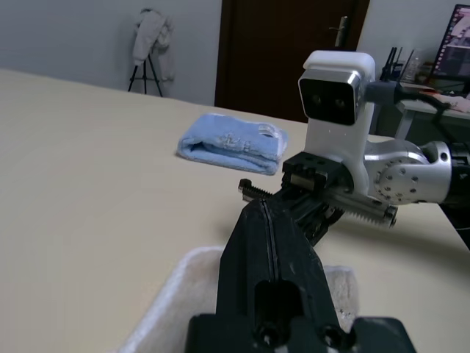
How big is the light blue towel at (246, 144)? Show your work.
Physical size ≈ 15.9 cm
Opposite edges: (185, 133), (283, 152)
Apparent size = √((283 − 185)² + (152 − 133)²) = 100 px
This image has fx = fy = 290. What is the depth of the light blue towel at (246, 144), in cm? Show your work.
Distance = focal length × physical size ÷ apparent size = 290 × 15.9 ÷ 100 = 46.1 cm
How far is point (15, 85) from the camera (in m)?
0.75
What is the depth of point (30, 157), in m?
0.43
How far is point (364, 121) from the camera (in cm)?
23.0
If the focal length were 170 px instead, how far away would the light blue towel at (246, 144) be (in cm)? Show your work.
Distance = focal length × physical size ÷ apparent size = 170 × 15.9 ÷ 100 = 27.0 cm
